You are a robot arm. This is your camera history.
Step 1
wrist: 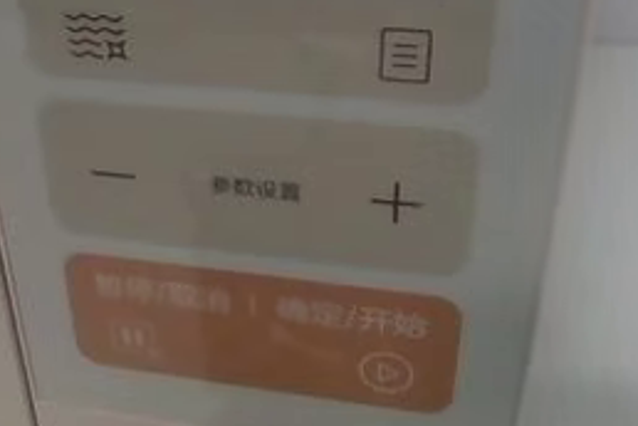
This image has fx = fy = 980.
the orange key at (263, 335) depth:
0.15 metres
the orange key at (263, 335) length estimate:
0.06 metres
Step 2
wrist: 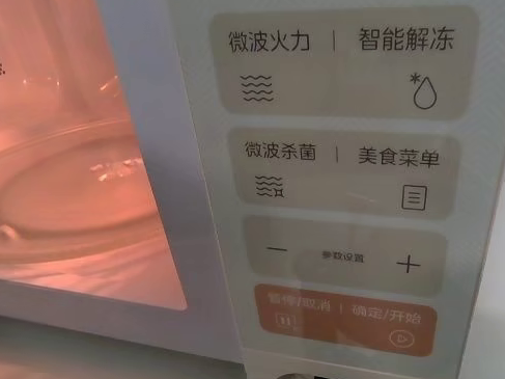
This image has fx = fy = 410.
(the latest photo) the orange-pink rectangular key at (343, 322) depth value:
0.13 metres
